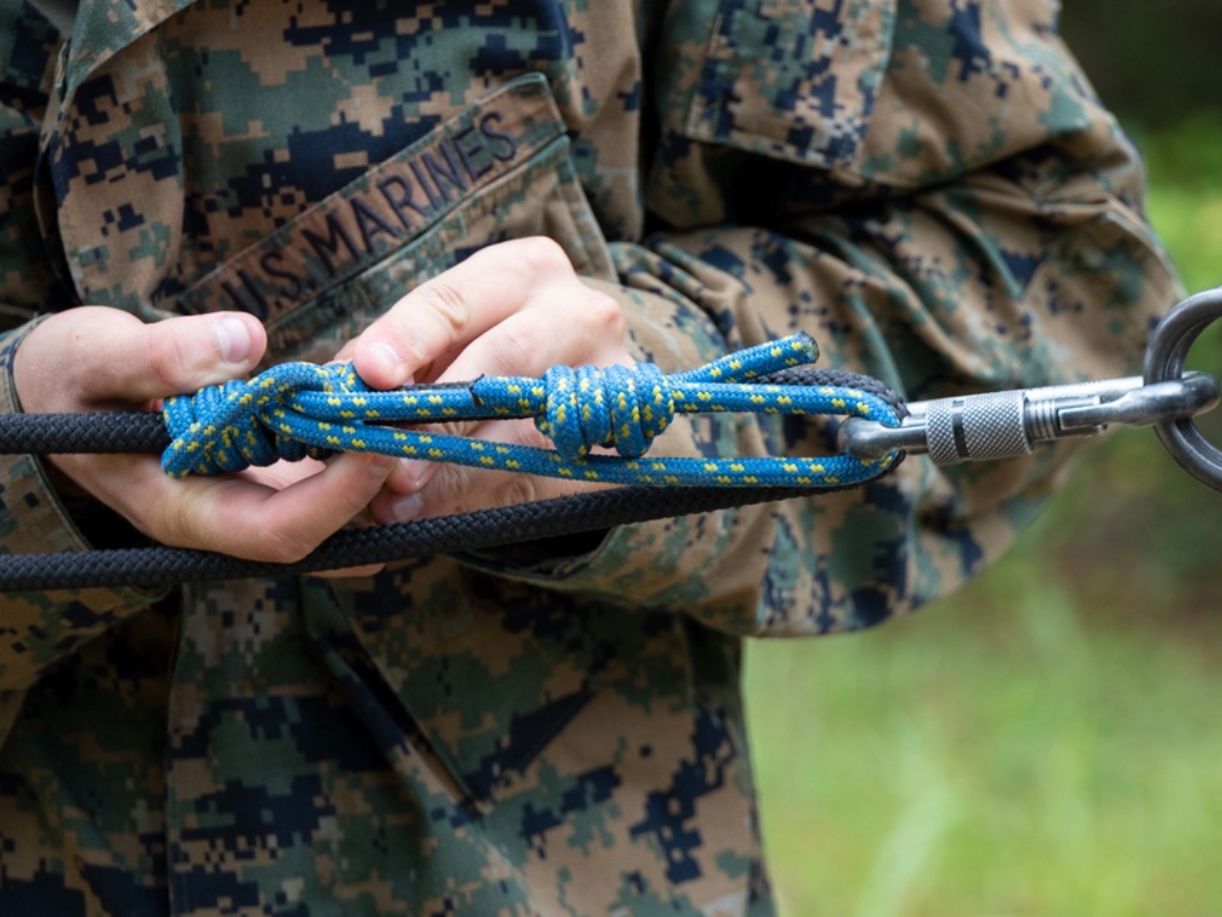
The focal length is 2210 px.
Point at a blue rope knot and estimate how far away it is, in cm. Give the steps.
Location: (551, 402)
Opposite edges: (168, 419), (893, 419)
Size in pixels = 893 − 168 = 725 px
Real size ≈ 20.0 cm
Depth = focal length × real size / size in pixels = 2210 × 20.0 / 725 = 61.0 cm
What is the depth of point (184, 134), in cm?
68.9
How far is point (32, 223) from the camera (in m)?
0.70
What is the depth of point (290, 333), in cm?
70.1
